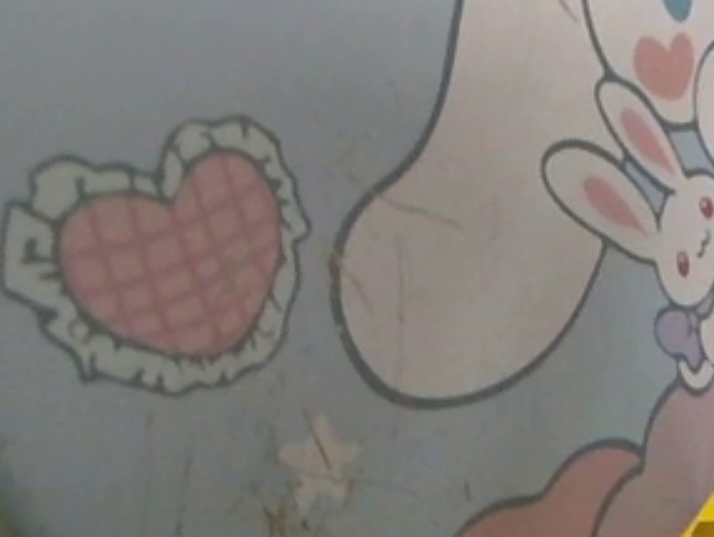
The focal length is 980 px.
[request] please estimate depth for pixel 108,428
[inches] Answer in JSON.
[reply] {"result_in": 2.5}
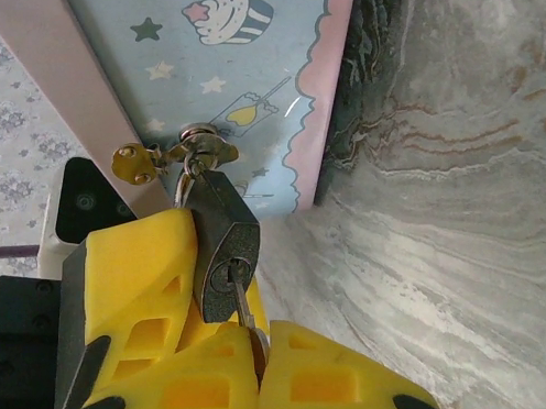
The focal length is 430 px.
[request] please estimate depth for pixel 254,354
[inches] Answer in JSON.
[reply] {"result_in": 3.1}
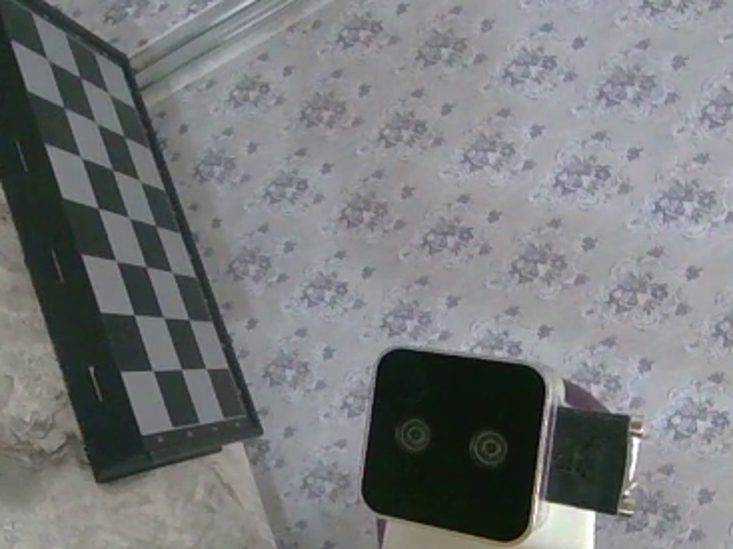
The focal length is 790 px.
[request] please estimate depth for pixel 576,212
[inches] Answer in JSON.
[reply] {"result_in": 28.7}
